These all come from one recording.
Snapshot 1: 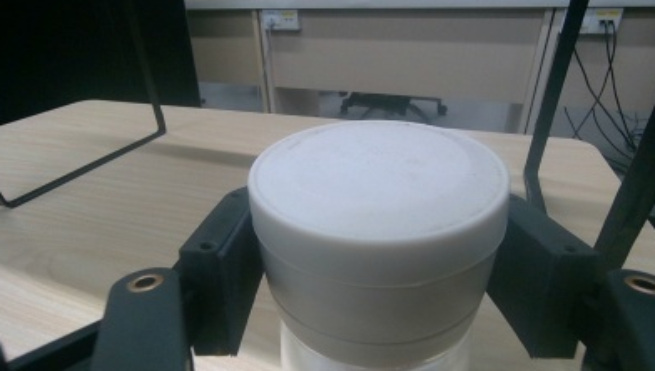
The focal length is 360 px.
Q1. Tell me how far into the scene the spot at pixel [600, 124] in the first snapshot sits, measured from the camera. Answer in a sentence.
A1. Its depth is about 53.3 in.

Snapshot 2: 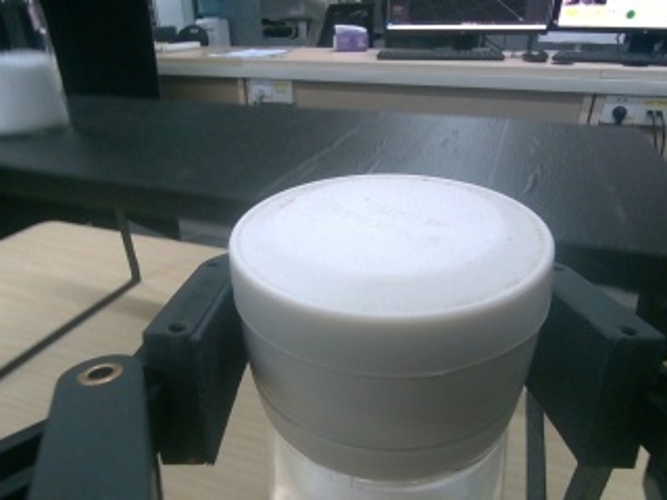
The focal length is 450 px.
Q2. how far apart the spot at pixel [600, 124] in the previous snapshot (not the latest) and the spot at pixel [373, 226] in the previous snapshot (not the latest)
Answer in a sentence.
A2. I'd say 65.9 in.

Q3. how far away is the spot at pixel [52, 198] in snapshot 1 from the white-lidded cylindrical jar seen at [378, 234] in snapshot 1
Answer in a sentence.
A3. They're about 16.4 in apart.

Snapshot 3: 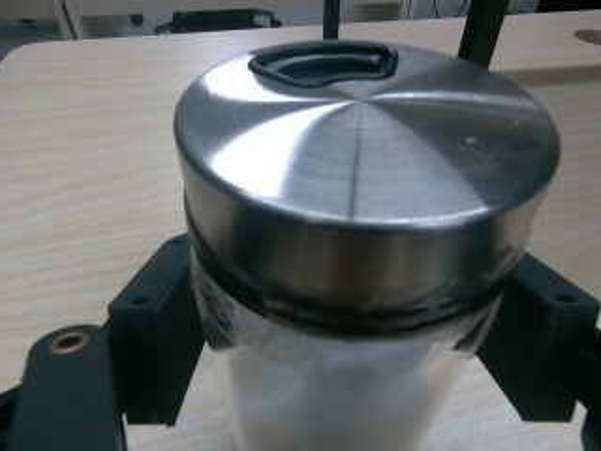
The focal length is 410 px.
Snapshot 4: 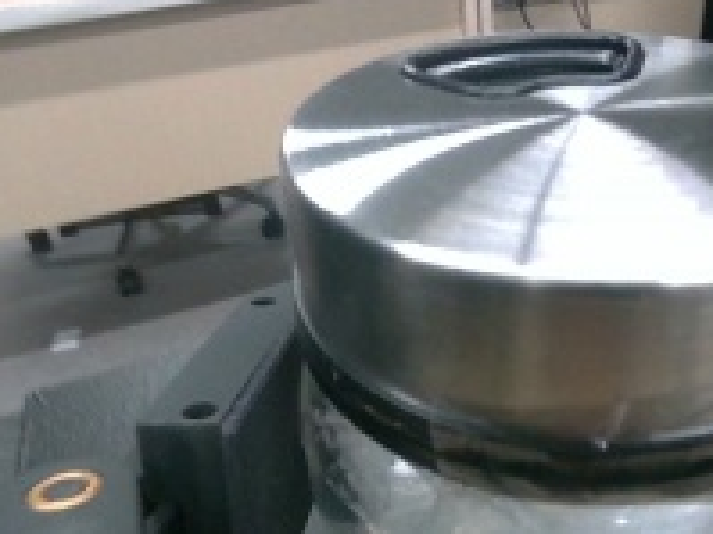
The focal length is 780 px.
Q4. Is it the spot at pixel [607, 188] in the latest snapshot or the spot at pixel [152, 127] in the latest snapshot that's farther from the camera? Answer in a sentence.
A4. I think the spot at pixel [152, 127] in the latest snapshot.

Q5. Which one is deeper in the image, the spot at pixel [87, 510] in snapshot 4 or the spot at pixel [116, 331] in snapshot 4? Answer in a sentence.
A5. The spot at pixel [116, 331] in snapshot 4 is further.

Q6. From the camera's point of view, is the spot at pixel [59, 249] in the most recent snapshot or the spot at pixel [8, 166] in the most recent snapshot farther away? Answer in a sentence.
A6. The spot at pixel [59, 249] in the most recent snapshot is farther.

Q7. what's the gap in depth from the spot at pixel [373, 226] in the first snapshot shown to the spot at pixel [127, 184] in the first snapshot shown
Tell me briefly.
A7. About 12.7 in further away.

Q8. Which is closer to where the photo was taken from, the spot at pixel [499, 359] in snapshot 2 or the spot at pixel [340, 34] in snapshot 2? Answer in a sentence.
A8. That's the spot at pixel [499, 359] in snapshot 2.

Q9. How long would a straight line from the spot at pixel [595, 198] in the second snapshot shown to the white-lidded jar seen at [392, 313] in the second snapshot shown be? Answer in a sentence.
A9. They're about 6.8 in apart.

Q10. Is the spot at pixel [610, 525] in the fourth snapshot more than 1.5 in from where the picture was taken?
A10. yep

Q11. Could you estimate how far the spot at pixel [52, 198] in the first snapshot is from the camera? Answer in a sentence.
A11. I'd estimate 14.5 in.

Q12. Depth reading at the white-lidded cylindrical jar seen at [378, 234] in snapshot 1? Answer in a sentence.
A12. I'd say 2.4 in.

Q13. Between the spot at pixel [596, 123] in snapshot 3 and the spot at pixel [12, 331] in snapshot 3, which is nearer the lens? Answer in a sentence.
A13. It looks like the spot at pixel [12, 331] in snapshot 3 is nearer.

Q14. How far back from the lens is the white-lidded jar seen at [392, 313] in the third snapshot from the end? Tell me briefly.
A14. Roughly 2.3 in from the viewpoint.

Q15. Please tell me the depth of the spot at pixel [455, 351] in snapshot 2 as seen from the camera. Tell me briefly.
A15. 2.4 in, roughly.

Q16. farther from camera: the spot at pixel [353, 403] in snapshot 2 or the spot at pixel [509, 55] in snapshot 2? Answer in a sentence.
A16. I'd go with the spot at pixel [509, 55] in snapshot 2.

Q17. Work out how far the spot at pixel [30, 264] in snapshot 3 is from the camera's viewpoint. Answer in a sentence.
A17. The spot at pixel [30, 264] in snapshot 3 sits about 7.9 in away.

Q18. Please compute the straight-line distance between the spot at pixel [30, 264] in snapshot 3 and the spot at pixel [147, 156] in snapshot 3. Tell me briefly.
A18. approx 3.8 in

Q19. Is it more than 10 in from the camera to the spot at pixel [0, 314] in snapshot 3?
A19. nope

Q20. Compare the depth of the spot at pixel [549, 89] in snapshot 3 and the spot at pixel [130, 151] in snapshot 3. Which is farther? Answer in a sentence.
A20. The spot at pixel [549, 89] in snapshot 3 lies farther out.

